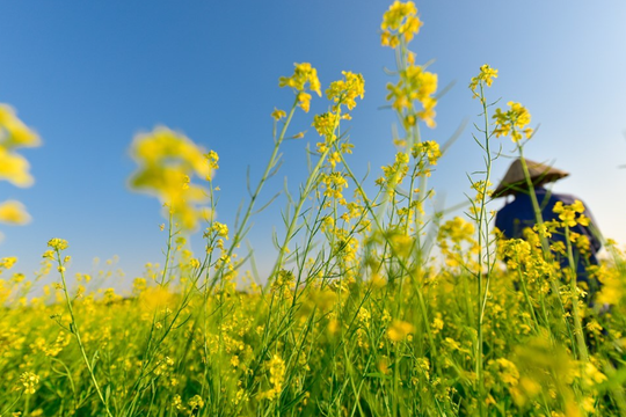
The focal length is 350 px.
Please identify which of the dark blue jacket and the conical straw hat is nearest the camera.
The dark blue jacket.
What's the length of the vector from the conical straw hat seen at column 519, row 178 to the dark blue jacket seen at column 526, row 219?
Roughly 41 centimeters.
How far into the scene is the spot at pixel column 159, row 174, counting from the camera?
Roughly 47 centimeters.
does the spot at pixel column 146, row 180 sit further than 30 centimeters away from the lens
Yes.
